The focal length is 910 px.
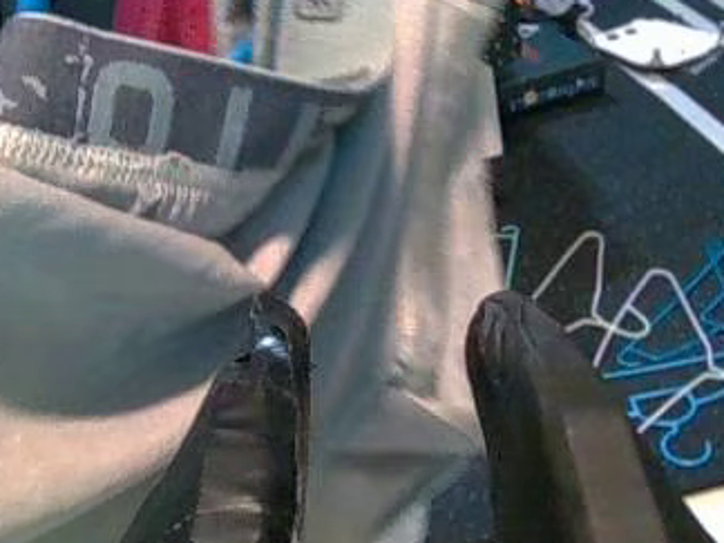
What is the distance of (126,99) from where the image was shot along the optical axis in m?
0.136

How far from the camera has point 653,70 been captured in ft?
5.758

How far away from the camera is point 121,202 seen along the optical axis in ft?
0.420

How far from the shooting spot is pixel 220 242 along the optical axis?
0.480ft

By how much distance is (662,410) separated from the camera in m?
1.126

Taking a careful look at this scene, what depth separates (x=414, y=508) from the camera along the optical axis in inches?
9.40

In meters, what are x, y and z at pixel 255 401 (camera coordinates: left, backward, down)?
(0.010, -0.084, 0.012)

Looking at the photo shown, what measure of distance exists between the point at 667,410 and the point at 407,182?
1.015m

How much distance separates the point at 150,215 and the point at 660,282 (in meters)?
1.246

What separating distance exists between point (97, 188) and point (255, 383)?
2.02 inches

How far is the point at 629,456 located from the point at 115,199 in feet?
0.265

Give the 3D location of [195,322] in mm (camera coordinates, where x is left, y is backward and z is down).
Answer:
(26, -139, 8)

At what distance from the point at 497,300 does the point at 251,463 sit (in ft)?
0.123

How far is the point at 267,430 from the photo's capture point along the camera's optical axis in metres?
0.081

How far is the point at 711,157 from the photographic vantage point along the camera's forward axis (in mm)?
1510

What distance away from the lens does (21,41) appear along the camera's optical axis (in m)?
0.138

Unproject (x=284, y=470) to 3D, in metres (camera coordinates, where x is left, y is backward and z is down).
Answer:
(0.007, -0.078, 0.017)
